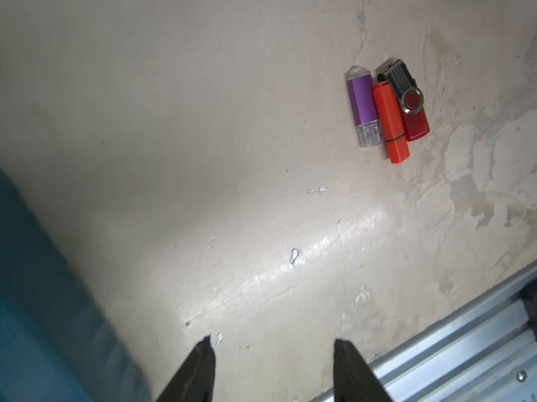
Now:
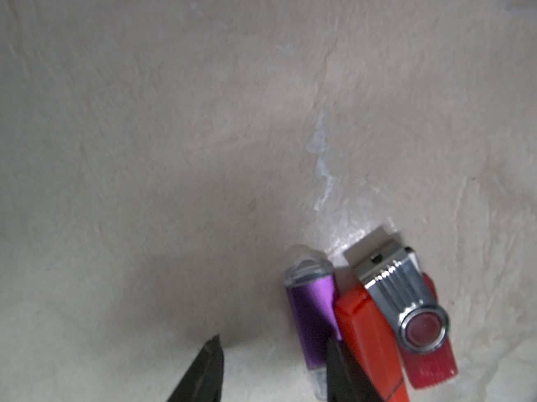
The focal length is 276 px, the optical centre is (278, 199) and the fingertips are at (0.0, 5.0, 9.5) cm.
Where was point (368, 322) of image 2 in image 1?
[387, 94]
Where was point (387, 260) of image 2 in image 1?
[394, 65]
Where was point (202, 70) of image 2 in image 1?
out of view
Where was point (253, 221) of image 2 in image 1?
[333, 52]
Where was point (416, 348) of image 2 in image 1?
[409, 110]
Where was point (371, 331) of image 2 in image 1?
[389, 99]
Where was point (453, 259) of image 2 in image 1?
[422, 77]
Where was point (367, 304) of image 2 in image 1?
[386, 84]
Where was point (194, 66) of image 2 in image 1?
out of view
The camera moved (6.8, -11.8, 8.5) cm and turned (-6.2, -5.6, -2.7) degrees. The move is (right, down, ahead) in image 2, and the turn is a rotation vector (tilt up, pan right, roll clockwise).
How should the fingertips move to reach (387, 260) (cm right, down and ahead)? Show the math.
In image 1: (394, 65)
Lens distortion: small, but non-square pixels can throw off triangulation
Depth by eye ≈ 9.0 cm
Right of the camera = (x - centre x) · depth / focal length = (387 - 278) · 9.0 / 276 = 3.6 cm
Down from the camera = (y - centre y) · depth / focal length = (260 - 199) · 9.0 / 276 = 2.0 cm
Offset = (right, down, depth) - fingertips = (3.6, 2.0, 9.0) - (0.0, 5.0, 9.5) = (3.6, -3.0, -0.5) cm
Between the fingers? no
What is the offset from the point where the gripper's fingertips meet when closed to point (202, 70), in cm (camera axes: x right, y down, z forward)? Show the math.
In image 1: out of view, so can't triangulate
Depth by eye ≈ 7.6 cm
Right of the camera ≈ -2.1 cm
Down from the camera ≈ -3.3 cm
Offset = (right, down, depth) - fingertips = (-2.1, -3.3, 7.6) - (0.0, 5.0, 9.5) = (-2.1, -8.3, -1.9) cm
Between the fingers? no
